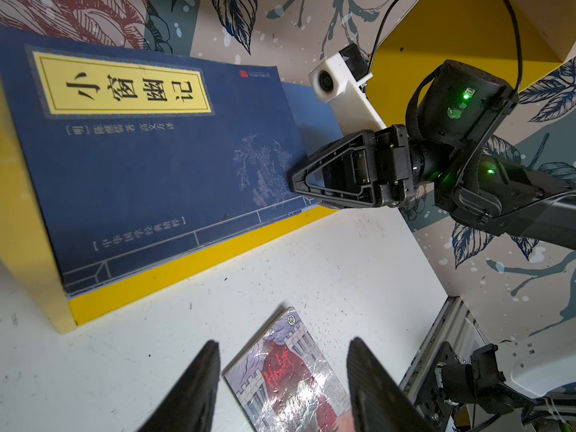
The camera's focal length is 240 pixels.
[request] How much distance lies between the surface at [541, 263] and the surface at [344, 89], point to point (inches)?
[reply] roughly 28.1 inches
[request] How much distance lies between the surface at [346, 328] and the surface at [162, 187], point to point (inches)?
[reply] roughly 16.0 inches
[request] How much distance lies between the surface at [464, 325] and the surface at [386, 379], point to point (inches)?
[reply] roughly 32.1 inches
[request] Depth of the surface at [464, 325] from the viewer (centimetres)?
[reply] roughly 69.7 centimetres
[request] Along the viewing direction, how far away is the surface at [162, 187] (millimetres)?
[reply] roughly 152 millimetres
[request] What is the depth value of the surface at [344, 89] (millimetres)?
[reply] roughly 232 millimetres
